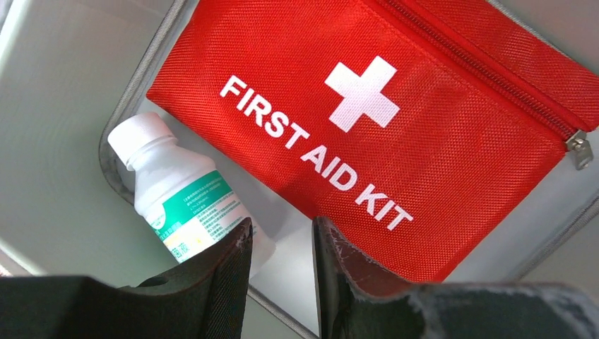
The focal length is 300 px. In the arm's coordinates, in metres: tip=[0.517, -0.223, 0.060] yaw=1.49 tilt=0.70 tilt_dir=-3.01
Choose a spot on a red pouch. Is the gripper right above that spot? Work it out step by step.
Red pouch: at (395, 107)
Where the gripper would land: (299, 208)
Error right in the image ≈ 0.050 m
Error up in the image ≈ 0.055 m
Image right, in the arm's axes = (cos(yaw), sin(yaw)) = (cos(1.49), sin(1.49)) = (0.081, 0.997)
Image up, in the arm's axes = (-sin(yaw), cos(yaw)) = (-0.997, 0.081)
Move = error right × image right + error up × image up = 0.050 × (0.081, 0.997) + 0.055 × (-0.997, 0.081) = (-0.051, 0.054) m
Goal = tip + move = (0.517, -0.223) + (-0.051, 0.054) = (0.466, -0.169) m
Length of the move = √((-0.051)² + 0.054²) = 0.074 m
Lined up (within 0.02 m)? 0.074 ≥ 0.02, so no
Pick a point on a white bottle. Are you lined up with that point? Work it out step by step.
White bottle: at (188, 204)
Where the gripper would land: (299, 208)
Error right in the image ≈ -0.044 m
Error up in the image ≈ 0.010 m
Image right, in the arm's axes = (cos(yaw), sin(yaw)) = (cos(1.49), sin(1.49)) = (0.081, 0.997)
Image up, in the arm's axes = (-sin(yaw), cos(yaw)) = (-0.997, 0.081)
Move = error right × image right + error up × image up = -0.044 × (0.081, 0.997) + 0.010 × (-0.997, 0.081) = (-0.014, -0.043) m
Goal = tip + move = (0.517, -0.223) + (-0.014, -0.043) = (0.503, -0.266) m
Length of the move = √((-0.014)² + (-0.043)²) = 0.045 m
Lined up (within 0.02 m)? 0.045 ≥ 0.02, so no
